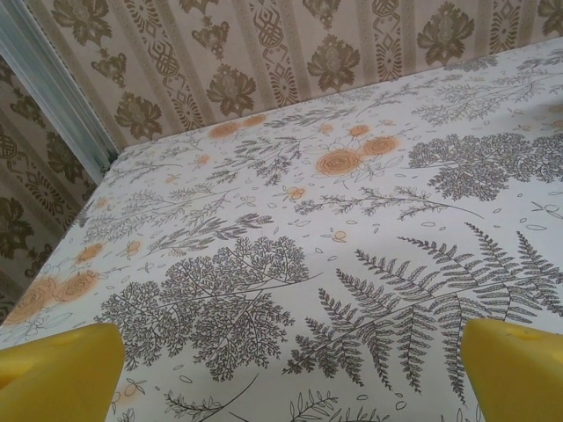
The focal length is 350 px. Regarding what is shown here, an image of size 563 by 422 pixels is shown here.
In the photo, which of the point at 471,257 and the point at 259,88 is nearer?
the point at 471,257

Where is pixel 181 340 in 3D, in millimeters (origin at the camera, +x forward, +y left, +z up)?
(214, 61, -81)

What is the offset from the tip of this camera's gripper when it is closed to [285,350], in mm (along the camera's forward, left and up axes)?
(98, -1, -43)

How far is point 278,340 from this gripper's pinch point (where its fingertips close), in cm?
11.1

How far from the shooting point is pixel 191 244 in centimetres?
28.4

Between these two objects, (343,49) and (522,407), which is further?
(343,49)

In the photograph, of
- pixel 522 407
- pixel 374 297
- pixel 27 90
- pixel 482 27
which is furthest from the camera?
pixel 27 90

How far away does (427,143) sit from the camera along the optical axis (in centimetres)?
30.6

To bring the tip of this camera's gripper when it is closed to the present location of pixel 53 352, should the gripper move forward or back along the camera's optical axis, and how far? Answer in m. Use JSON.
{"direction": "back", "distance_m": 0.018}

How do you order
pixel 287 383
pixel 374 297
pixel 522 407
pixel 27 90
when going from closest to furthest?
pixel 522 407 < pixel 287 383 < pixel 374 297 < pixel 27 90

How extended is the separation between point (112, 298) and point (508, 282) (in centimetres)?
26.4

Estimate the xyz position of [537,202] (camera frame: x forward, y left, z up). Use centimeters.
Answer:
(22.4, -17.0, 0.6)

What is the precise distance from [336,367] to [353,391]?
14mm

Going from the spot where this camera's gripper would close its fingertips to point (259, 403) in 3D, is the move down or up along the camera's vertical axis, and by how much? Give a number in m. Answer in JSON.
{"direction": "down", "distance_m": 0.063}

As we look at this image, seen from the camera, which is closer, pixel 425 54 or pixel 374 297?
pixel 374 297

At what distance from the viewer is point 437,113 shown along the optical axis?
0.34 metres

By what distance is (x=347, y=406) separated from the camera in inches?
6.35

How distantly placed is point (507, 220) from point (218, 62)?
1.319ft

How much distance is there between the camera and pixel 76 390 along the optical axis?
7.7 cm

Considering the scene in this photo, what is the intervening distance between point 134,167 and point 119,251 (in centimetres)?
16.1

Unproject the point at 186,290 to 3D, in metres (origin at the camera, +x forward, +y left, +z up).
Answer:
(0.246, 0.067, -0.057)

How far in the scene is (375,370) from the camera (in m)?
0.17

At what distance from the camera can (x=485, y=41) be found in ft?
1.41

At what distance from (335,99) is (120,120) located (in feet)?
1.05

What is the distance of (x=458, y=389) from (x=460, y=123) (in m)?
0.24

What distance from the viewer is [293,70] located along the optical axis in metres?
0.45

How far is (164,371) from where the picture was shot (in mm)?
201
